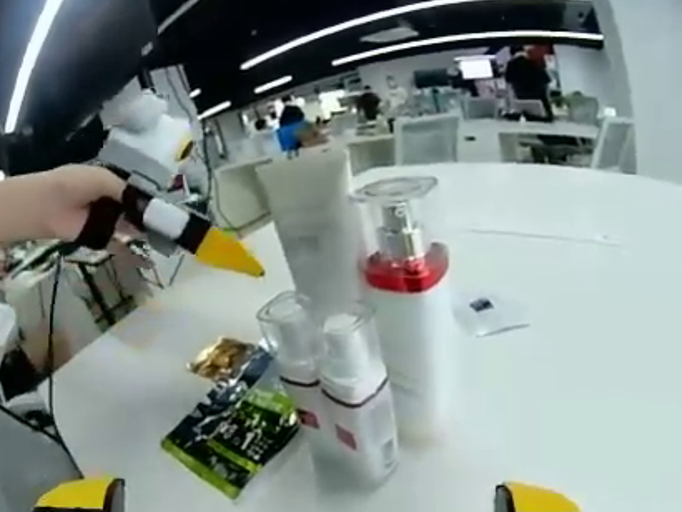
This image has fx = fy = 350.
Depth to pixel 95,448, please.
Approx. 245 millimetres

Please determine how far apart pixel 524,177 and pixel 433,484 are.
Approx. 839 millimetres

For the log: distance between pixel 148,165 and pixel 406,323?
Approx. 233 millimetres

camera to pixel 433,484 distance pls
Approx. 177 millimetres

